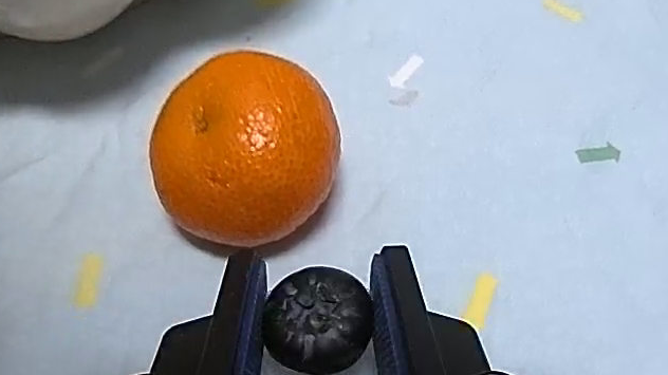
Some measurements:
**Question:** Does the large orange near (244, 149) or the small dark round fruit near (315, 325) sit farther from the camera? Tell me briefly.
**Answer:** The farther one is the large orange.

**Question:** Width of the large orange near (244, 149) please. Tell me briefly.
**Answer:** Roughly 4.3cm.

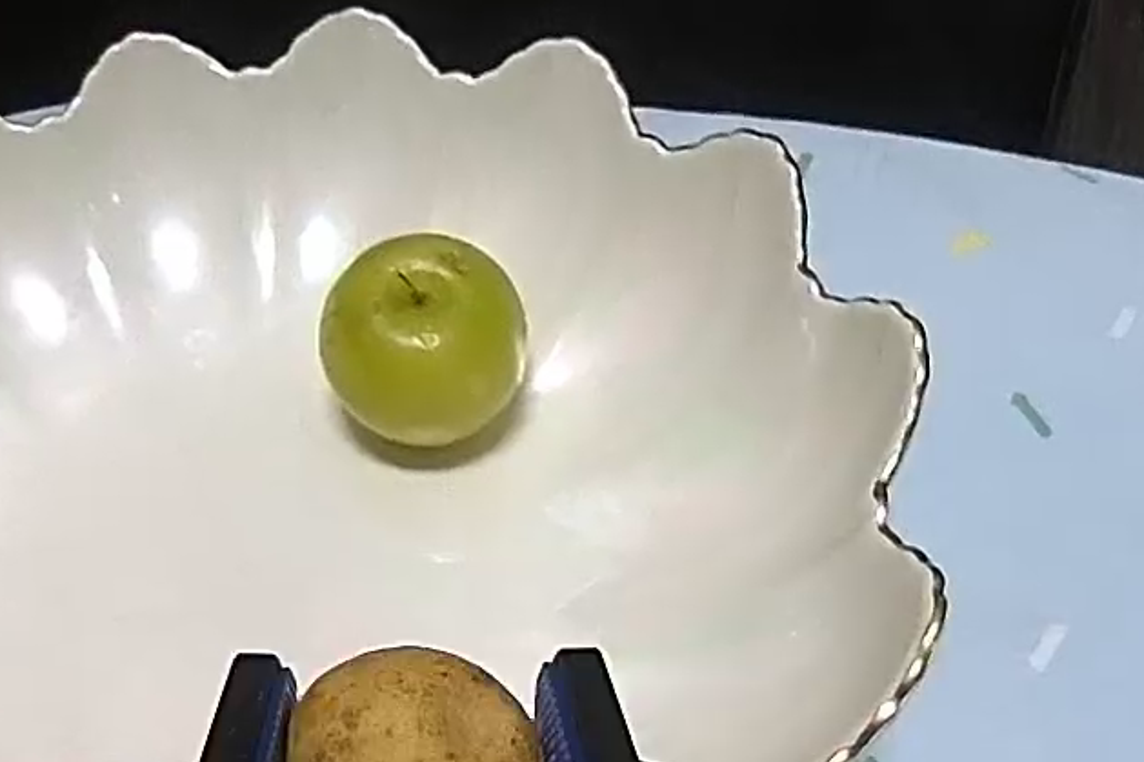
**Question:** Width of the green fruit near (421, 340) please. Tell me briefly.
**Answer:** Roughly 4.6cm.

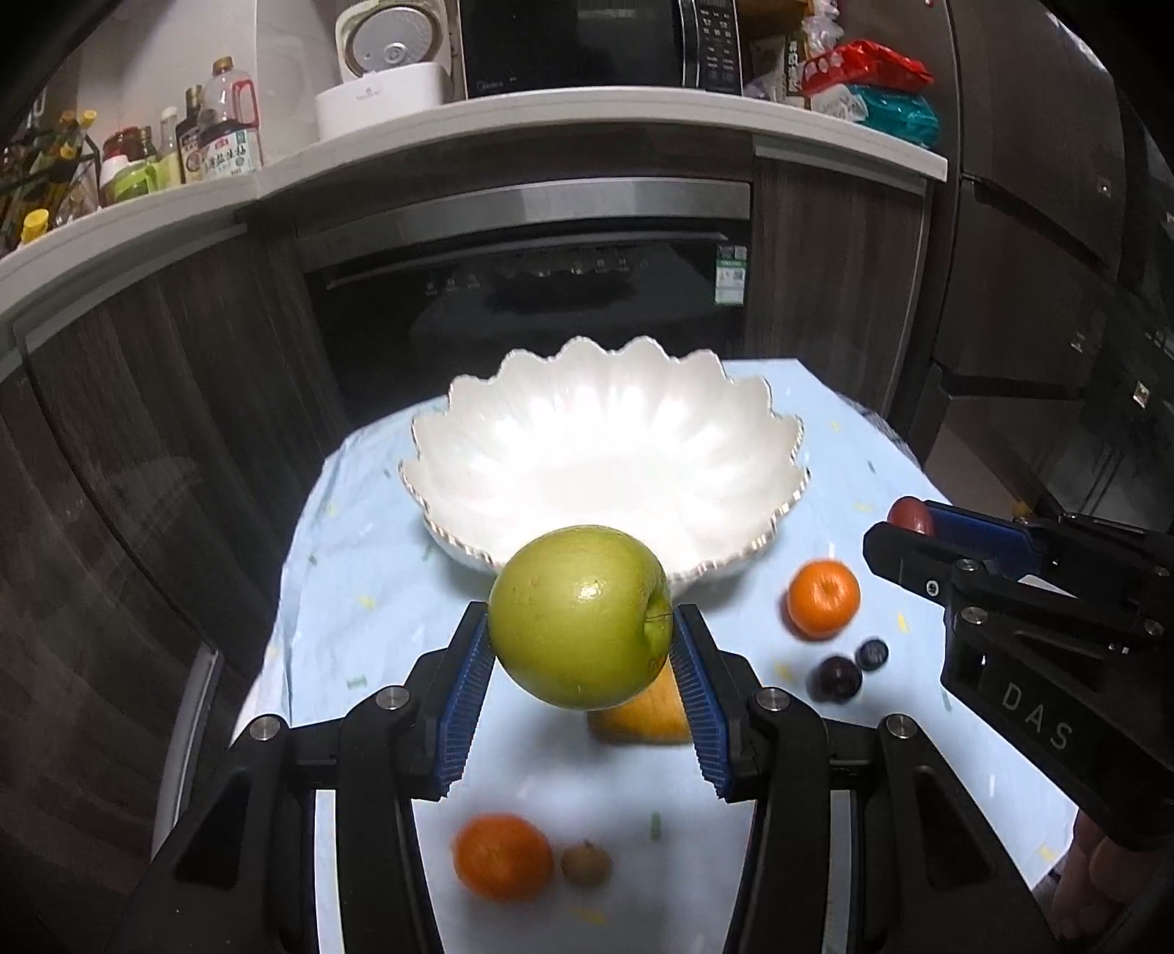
**Question:** Width of the green apple please. Tell me briefly.
**Answer:** Roughly 4.4cm.

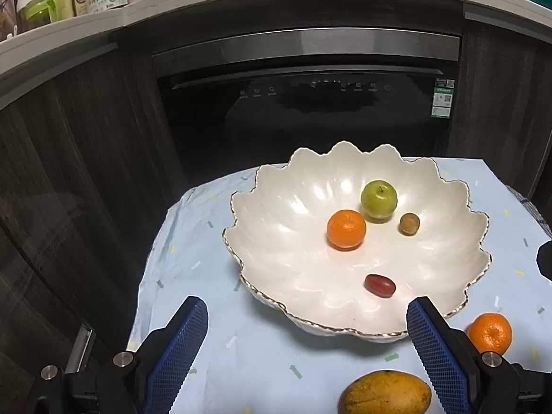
**Question:** Width of the orange near (346, 227) please. Tell me briefly.
**Answer:** Roughly 4.5cm.

